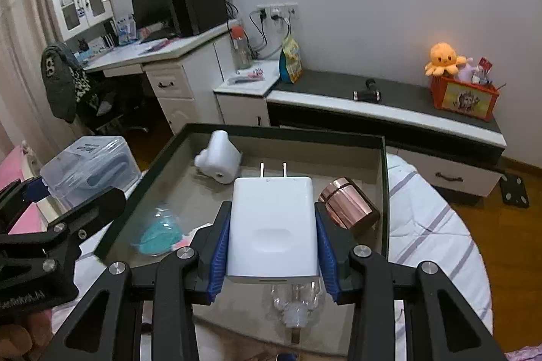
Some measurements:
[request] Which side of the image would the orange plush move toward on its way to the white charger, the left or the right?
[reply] left
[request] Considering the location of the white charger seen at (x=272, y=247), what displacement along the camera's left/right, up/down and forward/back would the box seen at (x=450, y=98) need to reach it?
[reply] 796 millimetres left / 273 millimetres down / 713 millimetres back
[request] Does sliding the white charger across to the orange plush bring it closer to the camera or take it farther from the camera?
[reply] farther
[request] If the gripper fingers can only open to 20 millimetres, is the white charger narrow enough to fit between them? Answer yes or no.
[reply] no
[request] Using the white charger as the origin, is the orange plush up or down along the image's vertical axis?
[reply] up
